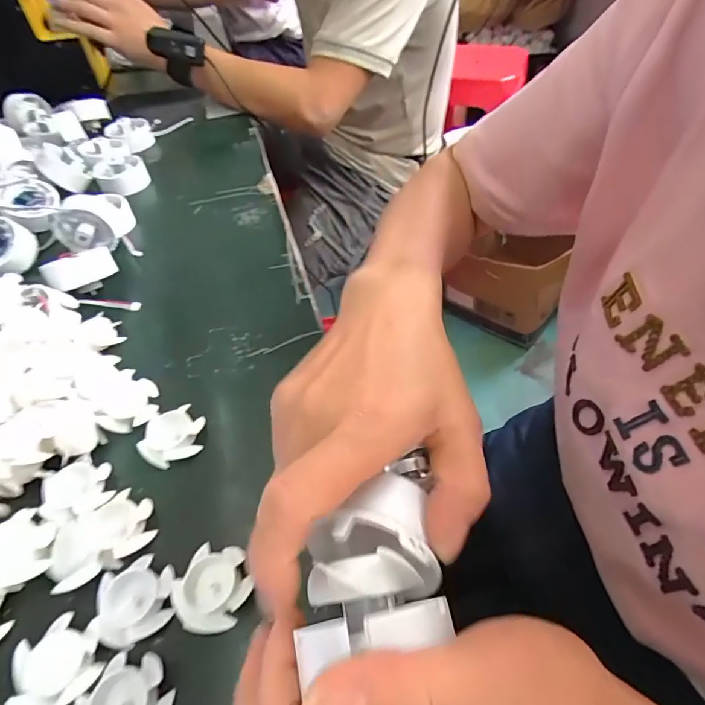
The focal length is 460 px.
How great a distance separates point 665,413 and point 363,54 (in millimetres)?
586

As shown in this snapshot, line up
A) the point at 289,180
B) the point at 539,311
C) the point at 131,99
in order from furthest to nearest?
the point at 539,311 > the point at 289,180 > the point at 131,99

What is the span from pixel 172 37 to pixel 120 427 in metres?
0.532

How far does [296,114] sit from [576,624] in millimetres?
651

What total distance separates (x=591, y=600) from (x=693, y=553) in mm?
193

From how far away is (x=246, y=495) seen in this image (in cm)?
28.2

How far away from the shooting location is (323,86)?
612 mm

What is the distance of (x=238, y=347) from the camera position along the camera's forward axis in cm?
36.1

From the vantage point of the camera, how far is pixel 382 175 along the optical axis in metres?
0.838

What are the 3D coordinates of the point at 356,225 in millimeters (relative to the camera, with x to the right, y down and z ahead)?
(7, -240, 864)

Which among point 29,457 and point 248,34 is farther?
point 248,34

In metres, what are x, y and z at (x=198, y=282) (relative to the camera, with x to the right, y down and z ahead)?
(-0.143, -0.065, 0.425)

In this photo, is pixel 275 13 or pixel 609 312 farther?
pixel 275 13

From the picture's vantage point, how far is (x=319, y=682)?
119 mm

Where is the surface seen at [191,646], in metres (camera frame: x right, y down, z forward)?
(-0.083, 0.151, 0.235)

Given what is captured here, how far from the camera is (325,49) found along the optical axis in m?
0.600

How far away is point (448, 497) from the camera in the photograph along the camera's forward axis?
170mm

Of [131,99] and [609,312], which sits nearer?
[609,312]

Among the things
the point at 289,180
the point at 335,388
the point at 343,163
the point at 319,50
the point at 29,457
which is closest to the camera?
the point at 335,388

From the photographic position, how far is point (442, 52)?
0.737m

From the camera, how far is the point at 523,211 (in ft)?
1.009

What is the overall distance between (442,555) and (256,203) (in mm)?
421

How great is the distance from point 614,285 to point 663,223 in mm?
38
